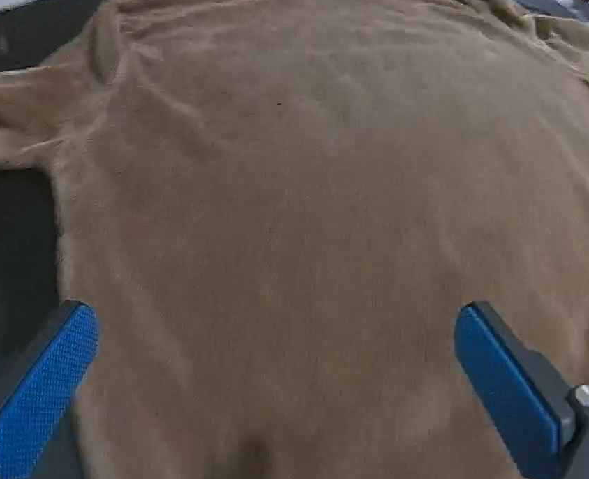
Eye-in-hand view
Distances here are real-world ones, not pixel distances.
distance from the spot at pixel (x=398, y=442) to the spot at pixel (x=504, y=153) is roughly 8.2 inches
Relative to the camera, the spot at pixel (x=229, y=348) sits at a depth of 7.4 inches.
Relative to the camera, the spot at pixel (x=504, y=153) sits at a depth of 10.7 inches.
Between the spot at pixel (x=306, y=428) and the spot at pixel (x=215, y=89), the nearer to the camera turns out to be the spot at pixel (x=306, y=428).
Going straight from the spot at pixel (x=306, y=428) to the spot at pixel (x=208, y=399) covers 1.7 inches.
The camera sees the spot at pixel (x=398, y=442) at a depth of 6.8 inches.
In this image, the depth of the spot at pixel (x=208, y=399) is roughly 6.9 inches.
